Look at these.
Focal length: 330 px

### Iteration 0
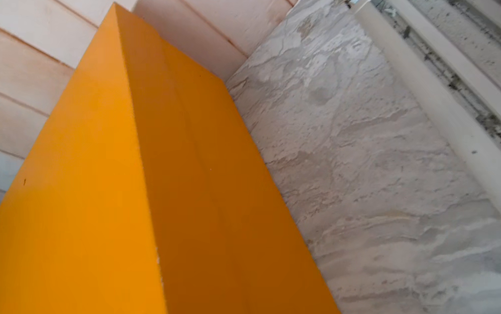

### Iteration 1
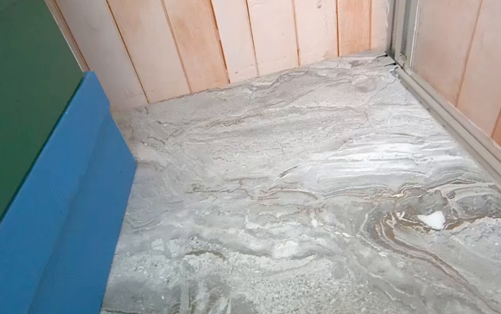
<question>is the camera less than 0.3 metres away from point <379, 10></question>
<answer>no</answer>
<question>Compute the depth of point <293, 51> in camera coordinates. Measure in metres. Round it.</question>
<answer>0.55 metres</answer>
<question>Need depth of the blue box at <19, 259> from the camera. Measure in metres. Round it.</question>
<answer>0.22 metres</answer>
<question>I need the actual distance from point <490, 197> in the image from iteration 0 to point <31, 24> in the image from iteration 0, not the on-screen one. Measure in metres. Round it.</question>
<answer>0.37 metres</answer>
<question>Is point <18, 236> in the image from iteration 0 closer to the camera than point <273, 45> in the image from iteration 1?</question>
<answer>yes</answer>
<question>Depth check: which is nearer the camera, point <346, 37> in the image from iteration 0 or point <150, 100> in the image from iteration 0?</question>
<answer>point <150, 100> in the image from iteration 0</answer>
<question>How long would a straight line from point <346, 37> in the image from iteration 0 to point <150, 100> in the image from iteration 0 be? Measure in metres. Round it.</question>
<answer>0.15 metres</answer>
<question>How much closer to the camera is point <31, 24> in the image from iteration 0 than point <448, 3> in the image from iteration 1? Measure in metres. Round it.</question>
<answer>0.12 metres</answer>
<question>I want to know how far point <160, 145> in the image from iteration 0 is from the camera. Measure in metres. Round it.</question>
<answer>0.18 metres</answer>
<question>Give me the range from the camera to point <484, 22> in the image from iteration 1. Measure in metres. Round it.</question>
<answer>0.38 metres</answer>
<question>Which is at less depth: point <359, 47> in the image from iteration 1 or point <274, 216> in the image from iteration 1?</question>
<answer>point <274, 216> in the image from iteration 1</answer>
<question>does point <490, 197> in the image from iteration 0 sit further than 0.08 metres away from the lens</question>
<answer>yes</answer>
